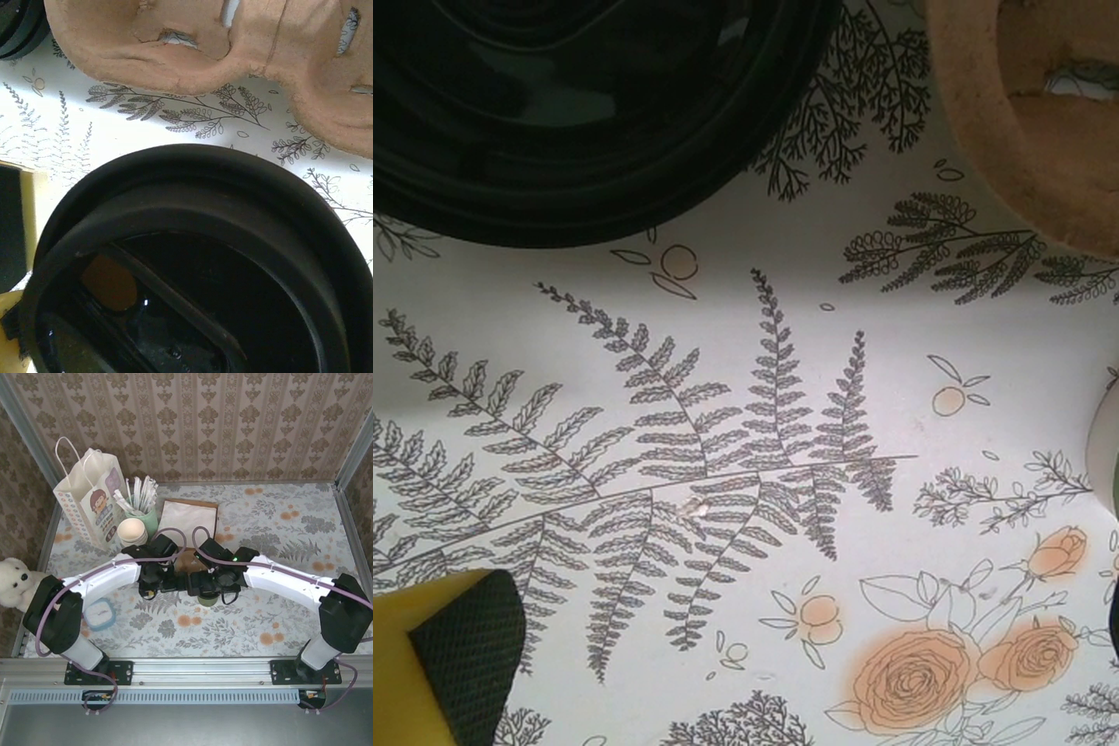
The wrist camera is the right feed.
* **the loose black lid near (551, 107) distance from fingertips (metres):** 0.090
